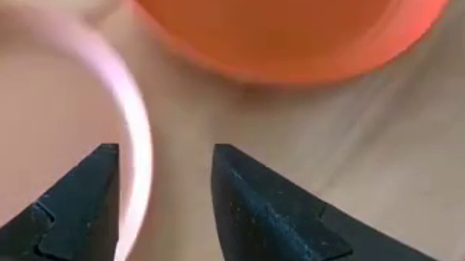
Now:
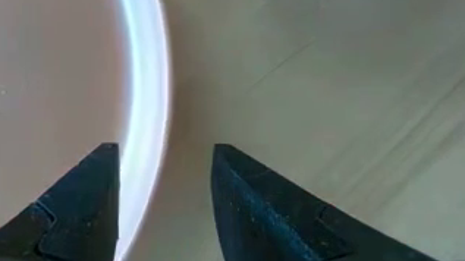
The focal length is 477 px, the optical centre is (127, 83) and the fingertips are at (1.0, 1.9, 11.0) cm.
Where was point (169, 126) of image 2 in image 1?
[152, 196]
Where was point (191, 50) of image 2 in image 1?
[164, 153]
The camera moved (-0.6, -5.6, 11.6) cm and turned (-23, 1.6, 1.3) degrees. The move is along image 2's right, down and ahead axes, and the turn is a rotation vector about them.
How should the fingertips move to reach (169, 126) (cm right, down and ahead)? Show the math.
In image 1: (152, 196)
Lens distortion: small
Without the rotation = (152, 196) rotated by (23, -1.6, -1.3) degrees = (139, 1)
Parallax in y = 1 - 126 = -125 px
Pixels from centre = 1 - 83 = -82 px
Depth = (focal length * move down - pixels from centre * move ahead) / parallax = (477 * (-5.6) - (-82) * 11.6) / (-125) = (-2671.2 - (-951.2)) / (-125) = -1720 / (-125) = 13.8 cm
Right of the camera = (x - centre x) * depth / focal length = (169 - 127) * 13.8 / 477 = 1.2 cm
Down from the camera = (y - centre y) * depth / focal length = (126 - 83) * 13.8 / 477 = 1.2 cm
From the fingertips = (right, down, depth) - fingertips = (1.2, 1.2, 13.8) - (1.0, 1.9, 11.0) = (0.2, -0.7, 2.8) cm
If I closed now, would that point be between the fingertips? no
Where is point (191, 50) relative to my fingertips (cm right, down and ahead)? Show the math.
In image 1: (164, 153)
Lens distortion: small
Without the rotation = (164, 153) rotated by (23, -1.6, -1.3) degrees = (151, -42)
Parallax in y = -42 - 50 = -92 px
Pixels from centre = -42 - 83 = -125 px
Depth = (focal length * move down - pixels from centre * move ahead) / parallax = (477 * (-5.6) - (-125) * 11.6) / (-92) = (-2671.2 - (-1450)) / (-92) = -1221.2 / (-92) = 13.3 cm
Right of the camera = (x - centre x) * depth / focal length = (191 - 127) * 13.3 / 477 = 1.8 cm
Down from the camera = (y - centre y) * depth / focal length = (50 - 83) * 13.3 / 477 = -0.9 cm
From the fingertips = (right, down, depth) - fingertips = (1.8, -0.9, 13.3) - (1.0, 1.9, 11.0) = (0.8, -2.8, 2.3) cm
If I closed now, would that point be between the fingertips? no
